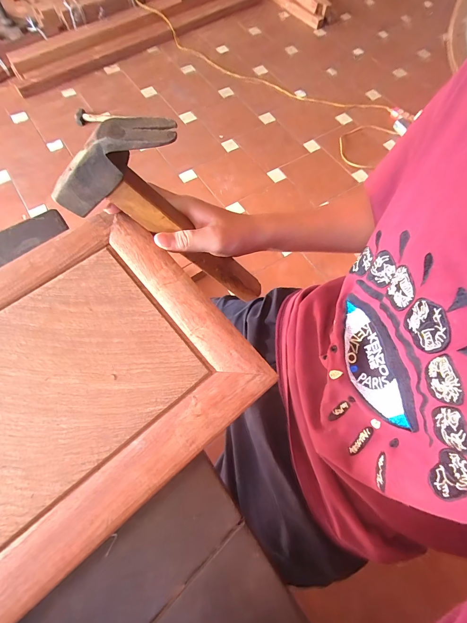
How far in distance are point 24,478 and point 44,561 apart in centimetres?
5.4

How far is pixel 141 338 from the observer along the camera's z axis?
0.251 metres

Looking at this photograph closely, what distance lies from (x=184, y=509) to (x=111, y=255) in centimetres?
22.7

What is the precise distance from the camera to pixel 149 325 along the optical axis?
256mm

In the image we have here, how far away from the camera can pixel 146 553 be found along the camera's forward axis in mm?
218

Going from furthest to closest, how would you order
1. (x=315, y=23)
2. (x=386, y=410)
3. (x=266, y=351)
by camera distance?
(x=315, y=23), (x=266, y=351), (x=386, y=410)

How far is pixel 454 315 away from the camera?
8.07 inches

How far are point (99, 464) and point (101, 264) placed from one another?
168 mm

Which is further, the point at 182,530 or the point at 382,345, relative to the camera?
the point at 382,345

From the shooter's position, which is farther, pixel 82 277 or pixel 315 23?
pixel 315 23

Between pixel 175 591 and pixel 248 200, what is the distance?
1.395 metres

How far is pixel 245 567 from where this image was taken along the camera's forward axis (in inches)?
8.47

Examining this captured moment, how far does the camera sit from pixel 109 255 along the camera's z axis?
0.921 feet

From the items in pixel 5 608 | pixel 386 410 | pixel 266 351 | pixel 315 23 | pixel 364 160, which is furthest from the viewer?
pixel 315 23

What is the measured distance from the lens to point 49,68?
1719 millimetres

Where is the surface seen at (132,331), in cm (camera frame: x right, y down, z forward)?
(-8.6, 1.7, 25.3)

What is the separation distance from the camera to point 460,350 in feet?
0.663

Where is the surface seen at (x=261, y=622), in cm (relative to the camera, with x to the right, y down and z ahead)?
(1.9, 21.4, 20.5)

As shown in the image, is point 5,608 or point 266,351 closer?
point 5,608

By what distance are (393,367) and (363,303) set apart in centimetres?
6.9

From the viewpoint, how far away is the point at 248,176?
1408 mm

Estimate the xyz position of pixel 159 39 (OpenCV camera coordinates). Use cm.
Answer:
(-51.1, -188.9, 206.8)

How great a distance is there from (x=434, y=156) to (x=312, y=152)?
4.844 feet
